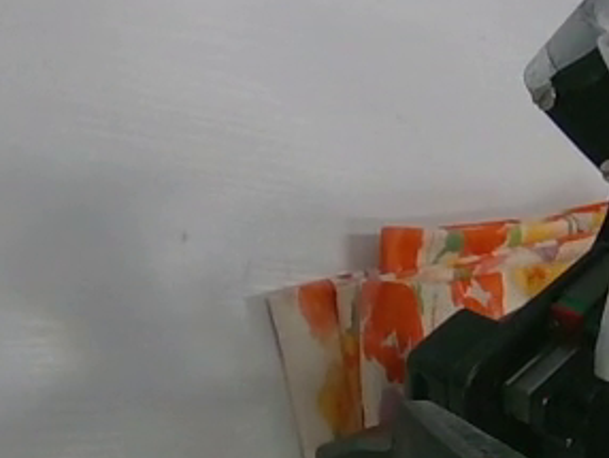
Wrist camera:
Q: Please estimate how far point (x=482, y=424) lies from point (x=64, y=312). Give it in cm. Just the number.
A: 15.2
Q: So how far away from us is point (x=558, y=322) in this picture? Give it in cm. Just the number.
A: 18.7
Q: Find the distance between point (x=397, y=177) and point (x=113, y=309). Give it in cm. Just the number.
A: 14.0
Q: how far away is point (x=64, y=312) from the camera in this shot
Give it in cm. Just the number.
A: 27.3
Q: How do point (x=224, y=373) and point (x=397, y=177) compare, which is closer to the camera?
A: point (x=224, y=373)
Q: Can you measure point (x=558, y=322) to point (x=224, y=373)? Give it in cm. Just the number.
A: 14.6
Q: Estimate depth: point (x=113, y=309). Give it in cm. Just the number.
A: 28.3
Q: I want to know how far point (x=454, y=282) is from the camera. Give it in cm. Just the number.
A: 33.6
